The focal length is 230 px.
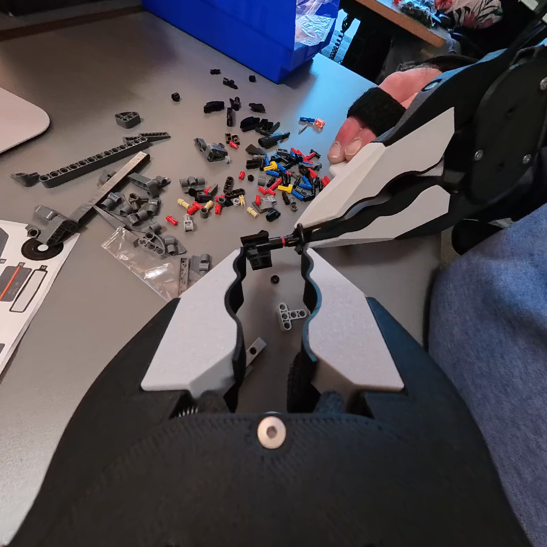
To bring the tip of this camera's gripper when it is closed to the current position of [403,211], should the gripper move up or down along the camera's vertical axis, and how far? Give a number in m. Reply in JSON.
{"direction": "up", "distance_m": 0.024}

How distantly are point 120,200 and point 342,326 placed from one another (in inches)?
8.76

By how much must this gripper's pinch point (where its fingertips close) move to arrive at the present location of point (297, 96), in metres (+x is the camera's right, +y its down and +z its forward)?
(0.041, -0.285, 0.237)

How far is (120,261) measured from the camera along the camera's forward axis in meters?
0.180

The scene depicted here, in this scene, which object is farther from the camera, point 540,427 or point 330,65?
point 330,65

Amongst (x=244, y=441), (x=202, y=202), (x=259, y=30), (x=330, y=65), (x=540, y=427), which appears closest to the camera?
(x=244, y=441)

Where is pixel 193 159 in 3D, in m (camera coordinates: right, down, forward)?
(-0.090, -0.129, 0.258)

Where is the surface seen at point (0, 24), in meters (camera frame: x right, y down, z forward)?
(-0.332, -0.302, 0.279)

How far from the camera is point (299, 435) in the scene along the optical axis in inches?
1.92

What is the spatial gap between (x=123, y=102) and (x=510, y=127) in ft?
1.192

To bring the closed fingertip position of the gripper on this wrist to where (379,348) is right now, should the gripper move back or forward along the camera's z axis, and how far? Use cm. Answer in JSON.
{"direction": "back", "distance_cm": 8.0}

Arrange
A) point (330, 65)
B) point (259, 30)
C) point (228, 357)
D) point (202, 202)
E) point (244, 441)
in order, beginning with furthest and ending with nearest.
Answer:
1. point (330, 65)
2. point (259, 30)
3. point (202, 202)
4. point (228, 357)
5. point (244, 441)

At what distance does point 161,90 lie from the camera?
300mm

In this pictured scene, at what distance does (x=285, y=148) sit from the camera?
0.312 m

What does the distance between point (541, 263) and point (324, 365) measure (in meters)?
0.229

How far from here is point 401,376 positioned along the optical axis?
64mm

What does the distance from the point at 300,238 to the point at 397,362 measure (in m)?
0.092

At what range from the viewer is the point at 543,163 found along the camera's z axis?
255 millimetres

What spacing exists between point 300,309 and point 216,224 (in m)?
0.115

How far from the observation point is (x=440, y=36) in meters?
1.044

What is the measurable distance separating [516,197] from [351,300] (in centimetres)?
33.2

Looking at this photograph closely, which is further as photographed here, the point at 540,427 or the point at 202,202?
the point at 202,202

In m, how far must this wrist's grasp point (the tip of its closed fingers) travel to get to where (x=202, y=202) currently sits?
0.120

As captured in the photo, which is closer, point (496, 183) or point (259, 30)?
point (496, 183)

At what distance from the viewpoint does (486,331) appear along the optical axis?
18.0 centimetres

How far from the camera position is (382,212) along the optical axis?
0.476ft

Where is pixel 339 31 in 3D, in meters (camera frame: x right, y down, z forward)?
(0.629, -2.305, 2.188)
